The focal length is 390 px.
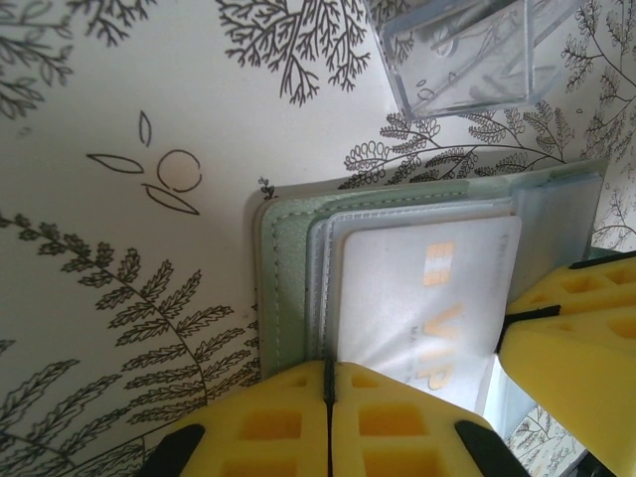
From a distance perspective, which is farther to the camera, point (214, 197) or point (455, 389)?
point (455, 389)

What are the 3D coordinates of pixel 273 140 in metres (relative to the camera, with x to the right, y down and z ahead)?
(-0.009, -0.019, 0.074)

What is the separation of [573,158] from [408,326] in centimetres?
10.8

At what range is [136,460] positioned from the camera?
0.252 ft

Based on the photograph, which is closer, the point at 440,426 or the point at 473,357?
the point at 440,426

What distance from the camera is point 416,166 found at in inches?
3.90

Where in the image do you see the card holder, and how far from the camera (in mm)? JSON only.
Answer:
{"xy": [288, 267], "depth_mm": 81}

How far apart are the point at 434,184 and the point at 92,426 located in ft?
0.292

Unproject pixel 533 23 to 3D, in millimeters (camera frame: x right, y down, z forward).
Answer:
(61, -62, 110)

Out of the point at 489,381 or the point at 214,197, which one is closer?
the point at 214,197

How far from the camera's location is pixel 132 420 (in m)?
0.074

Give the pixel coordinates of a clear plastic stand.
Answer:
(457, 60)

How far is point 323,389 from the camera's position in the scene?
7.5 centimetres

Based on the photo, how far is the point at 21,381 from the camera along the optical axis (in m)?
0.061

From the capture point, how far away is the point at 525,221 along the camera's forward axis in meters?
0.112

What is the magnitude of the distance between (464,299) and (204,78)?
81mm

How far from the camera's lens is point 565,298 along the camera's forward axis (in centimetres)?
11.3

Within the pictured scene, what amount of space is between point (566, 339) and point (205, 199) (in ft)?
0.302

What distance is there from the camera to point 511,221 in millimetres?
101
